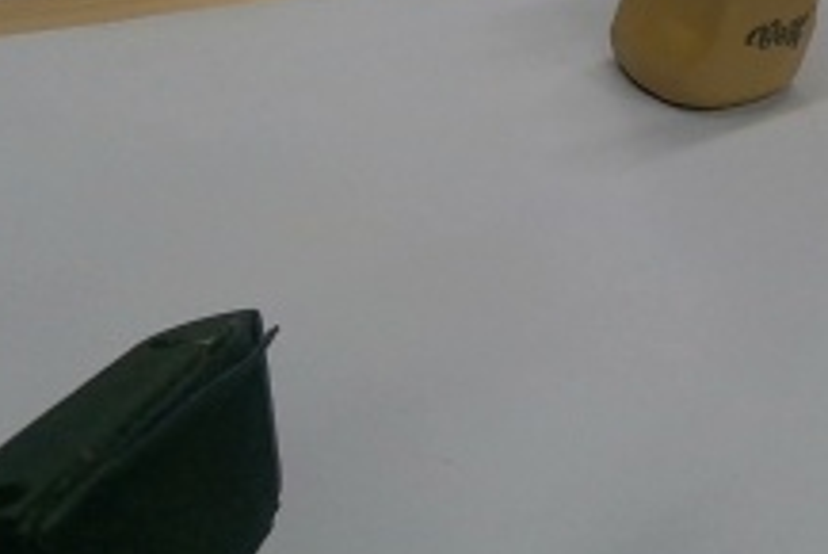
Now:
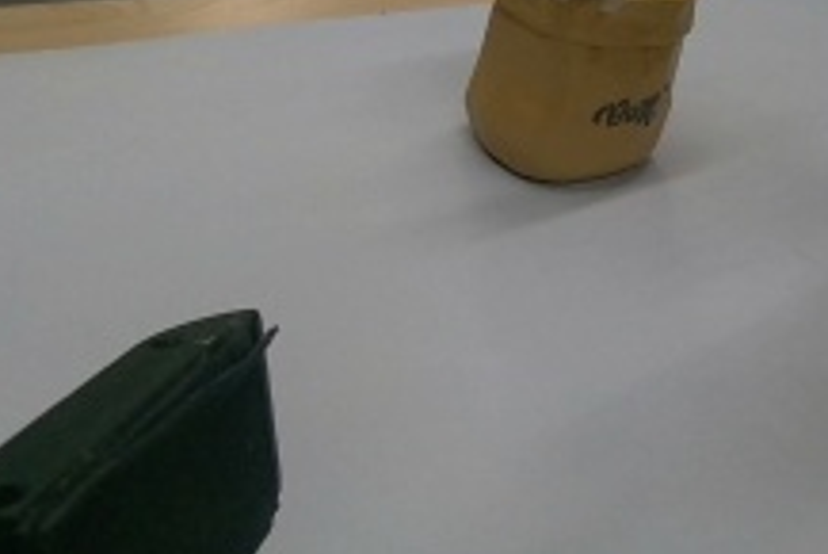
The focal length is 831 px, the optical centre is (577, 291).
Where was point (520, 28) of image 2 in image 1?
out of view
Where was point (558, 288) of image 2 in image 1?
[727, 205]
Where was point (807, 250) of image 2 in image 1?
out of view
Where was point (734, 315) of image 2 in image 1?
out of view
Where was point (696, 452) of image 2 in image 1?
out of view
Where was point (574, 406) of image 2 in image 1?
[763, 310]
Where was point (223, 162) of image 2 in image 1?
[389, 100]
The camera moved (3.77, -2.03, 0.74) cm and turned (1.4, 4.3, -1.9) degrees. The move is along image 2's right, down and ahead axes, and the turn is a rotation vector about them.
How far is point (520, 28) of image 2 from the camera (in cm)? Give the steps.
In image 1: out of view, so can't triangulate
Depth ≈ 30.5 cm
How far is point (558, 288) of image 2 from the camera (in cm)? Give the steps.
In image 1: (727, 205)
Lens distortion: small
Without the rotation = (727, 205) rotated by (-1.4, -4.3, 1.9) degrees = (665, 230)
Disparity in x = 665 − 558 = 107 px
Pixels from centre = 665 − 577 = 88 px
Depth = (focal length × move right − pixels from centre × move ahead) / disparity = (831 × 3.77 − 88 × 0.74) / 107 = (3132.87 − 65.12) / 107 = 3067.75 / 107 = 28.7 cm
